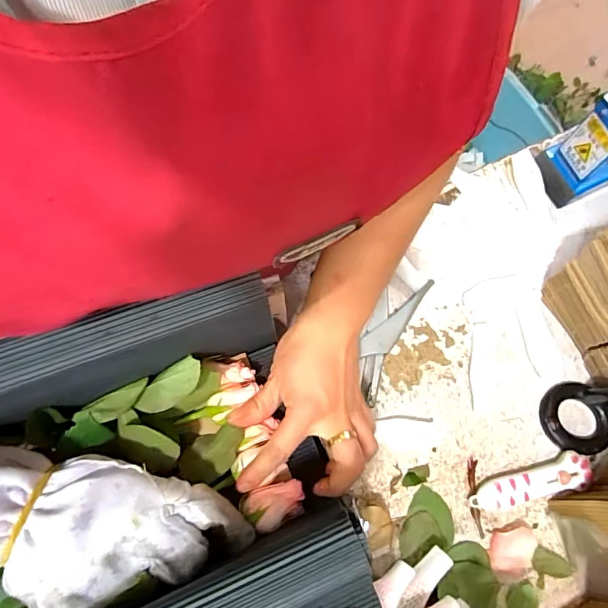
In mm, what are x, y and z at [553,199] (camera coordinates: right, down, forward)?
(274, -114, 473)

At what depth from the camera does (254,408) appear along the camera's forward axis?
0.335 m

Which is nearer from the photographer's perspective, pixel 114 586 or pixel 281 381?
pixel 114 586

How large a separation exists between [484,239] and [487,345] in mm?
119

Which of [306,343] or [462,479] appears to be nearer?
[306,343]

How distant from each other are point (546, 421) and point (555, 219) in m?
0.220

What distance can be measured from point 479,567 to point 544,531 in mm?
72

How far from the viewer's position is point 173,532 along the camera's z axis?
0.883ft

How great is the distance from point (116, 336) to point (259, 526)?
0.563 ft

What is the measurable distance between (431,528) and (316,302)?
241 mm

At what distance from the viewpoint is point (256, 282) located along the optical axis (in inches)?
9.85

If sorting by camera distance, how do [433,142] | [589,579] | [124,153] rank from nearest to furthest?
[124,153]
[433,142]
[589,579]

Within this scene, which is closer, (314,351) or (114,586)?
(114,586)

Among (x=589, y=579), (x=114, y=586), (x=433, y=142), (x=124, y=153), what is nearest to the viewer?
(x=124, y=153)

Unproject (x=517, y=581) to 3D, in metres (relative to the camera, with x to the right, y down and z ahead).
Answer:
(0.192, 0.250, 0.379)

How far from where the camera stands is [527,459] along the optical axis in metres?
0.409

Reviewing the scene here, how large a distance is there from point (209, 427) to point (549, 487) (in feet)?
1.019

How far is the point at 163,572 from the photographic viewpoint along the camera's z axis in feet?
0.859

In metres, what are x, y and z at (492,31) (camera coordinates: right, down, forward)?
(0.073, -0.105, 0.169)

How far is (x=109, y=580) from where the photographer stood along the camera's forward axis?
0.250 m

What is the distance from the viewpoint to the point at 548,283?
1.447 ft

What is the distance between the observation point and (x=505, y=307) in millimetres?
452

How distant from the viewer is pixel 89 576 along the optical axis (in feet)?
0.799
